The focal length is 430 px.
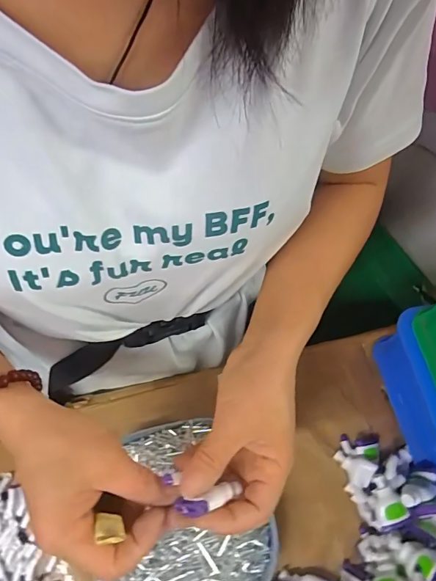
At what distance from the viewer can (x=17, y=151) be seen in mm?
195

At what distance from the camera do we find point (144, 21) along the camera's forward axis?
0.596 feet

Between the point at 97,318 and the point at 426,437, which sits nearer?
the point at 97,318

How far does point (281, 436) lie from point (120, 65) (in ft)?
0.713

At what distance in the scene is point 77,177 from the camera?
208 mm

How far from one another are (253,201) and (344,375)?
0.896 ft

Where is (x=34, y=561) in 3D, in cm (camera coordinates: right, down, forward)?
(-14.9, 22.0, 34.6)

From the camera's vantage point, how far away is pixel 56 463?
0.238m

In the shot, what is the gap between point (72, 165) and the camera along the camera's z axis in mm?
204

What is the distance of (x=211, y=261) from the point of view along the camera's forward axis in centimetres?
26.7

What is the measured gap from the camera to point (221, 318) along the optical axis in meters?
0.404

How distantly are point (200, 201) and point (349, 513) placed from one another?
1.043 ft

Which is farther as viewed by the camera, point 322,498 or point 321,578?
point 322,498

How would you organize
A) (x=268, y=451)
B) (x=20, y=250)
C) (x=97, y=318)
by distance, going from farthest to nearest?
(x=97, y=318), (x=268, y=451), (x=20, y=250)

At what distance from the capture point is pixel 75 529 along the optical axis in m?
0.224

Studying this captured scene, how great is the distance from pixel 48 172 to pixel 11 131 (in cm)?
2.2

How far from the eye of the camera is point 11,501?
356 mm

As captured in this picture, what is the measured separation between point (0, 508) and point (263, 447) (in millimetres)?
244

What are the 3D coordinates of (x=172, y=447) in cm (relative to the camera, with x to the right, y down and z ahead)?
(-3.8, 13.3, 36.2)

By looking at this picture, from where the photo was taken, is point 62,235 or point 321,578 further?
point 321,578

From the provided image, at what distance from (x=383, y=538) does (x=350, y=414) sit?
0.110 metres

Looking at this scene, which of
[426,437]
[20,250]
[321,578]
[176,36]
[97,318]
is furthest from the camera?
[426,437]

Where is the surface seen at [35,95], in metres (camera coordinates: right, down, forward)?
(-0.078, -0.083, 0.182)
